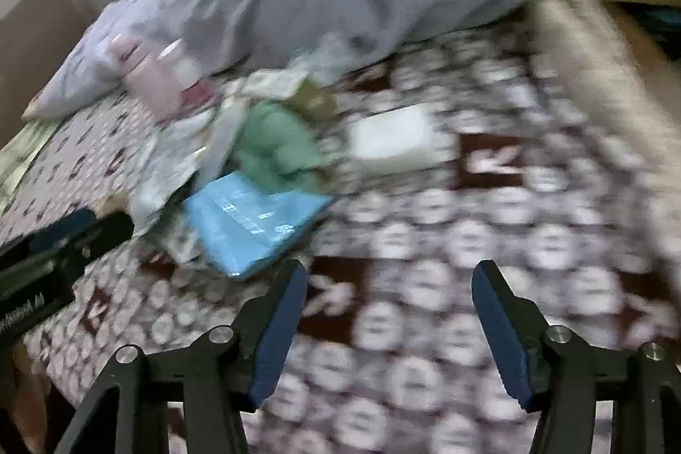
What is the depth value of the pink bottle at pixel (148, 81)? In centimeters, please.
~41.8 cm.
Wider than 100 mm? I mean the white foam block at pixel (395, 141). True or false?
False.
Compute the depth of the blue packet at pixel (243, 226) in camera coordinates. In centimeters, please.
~20.7 cm.
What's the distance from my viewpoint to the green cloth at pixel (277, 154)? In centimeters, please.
~26.1 cm.
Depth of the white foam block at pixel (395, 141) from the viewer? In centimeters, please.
~22.8 cm.
